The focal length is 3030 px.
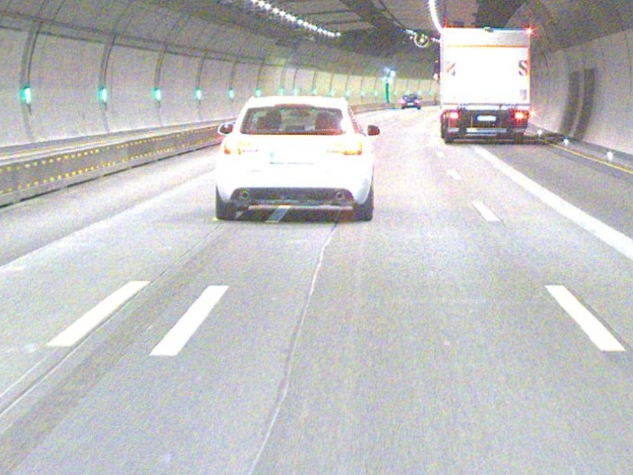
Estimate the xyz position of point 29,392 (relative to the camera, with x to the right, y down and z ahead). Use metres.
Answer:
(-1.43, 0.77, 15.25)

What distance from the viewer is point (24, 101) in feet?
250

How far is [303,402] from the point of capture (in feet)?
49.5

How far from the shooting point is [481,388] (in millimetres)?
15571

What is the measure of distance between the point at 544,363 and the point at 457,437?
3804 mm

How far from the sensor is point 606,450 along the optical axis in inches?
514

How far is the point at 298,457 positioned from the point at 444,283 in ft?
37.9

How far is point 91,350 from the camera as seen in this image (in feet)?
59.0

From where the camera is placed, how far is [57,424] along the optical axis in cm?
1406

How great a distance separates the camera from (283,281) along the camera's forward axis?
24.2m

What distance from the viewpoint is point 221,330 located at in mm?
19428

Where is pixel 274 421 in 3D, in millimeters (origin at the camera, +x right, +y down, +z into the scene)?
(-198, 848, 14164)

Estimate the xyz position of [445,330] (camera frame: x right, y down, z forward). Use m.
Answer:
(0.82, 0.59, 19.19)

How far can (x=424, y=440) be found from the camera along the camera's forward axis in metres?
13.2
